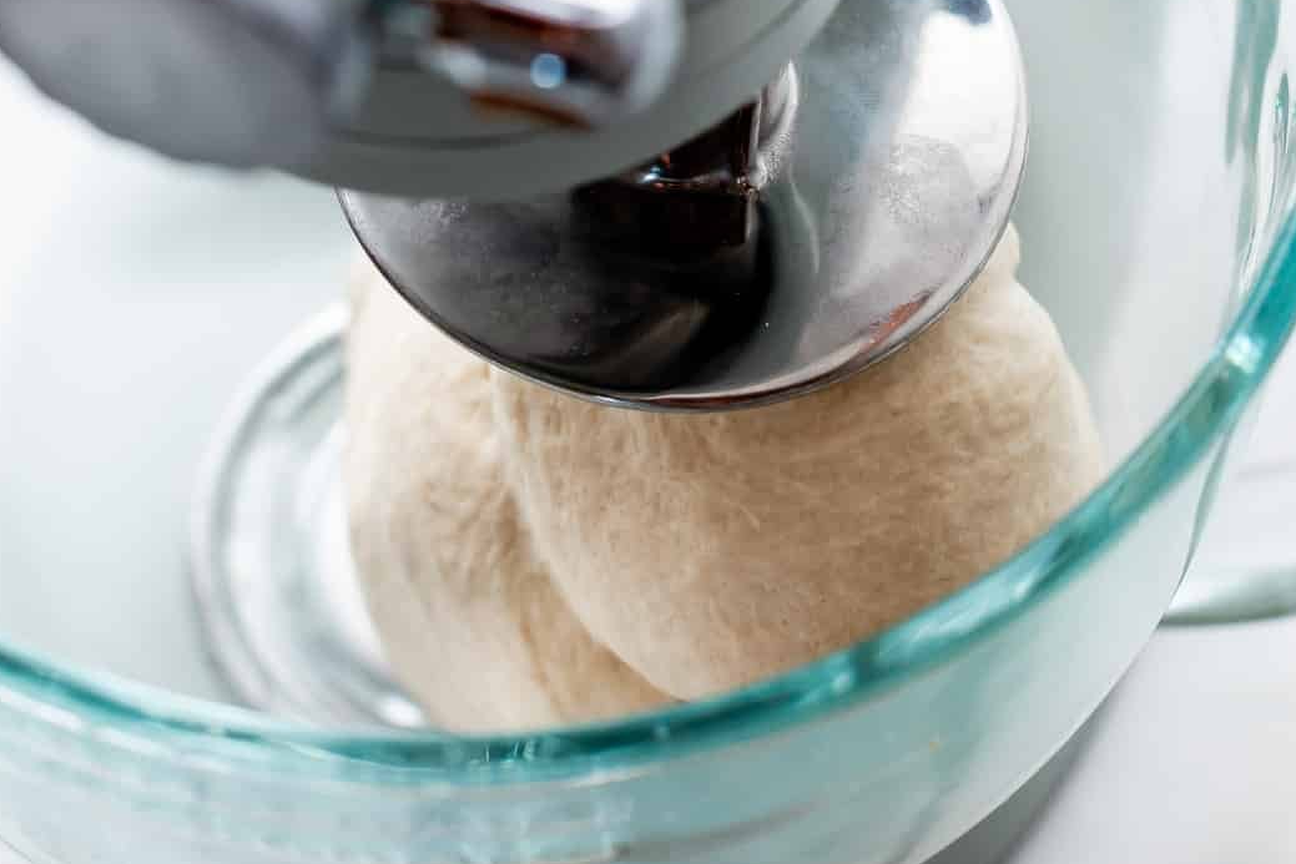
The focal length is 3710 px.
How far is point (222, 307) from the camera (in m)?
0.847
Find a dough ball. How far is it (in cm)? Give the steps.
Position in the image: (690, 508)
Opposite edges: (359, 561), (1093, 448)
Apparent span = sqrt((1093 - 359)^2 + (561 - 448)^2) = 743 px
Physical span ≈ 13.3 cm
Distance from the camera = focal length * physical span / apparent span = 3710 * 13.3 / 743 = 66.4 cm
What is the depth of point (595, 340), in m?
0.624
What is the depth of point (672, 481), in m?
0.654
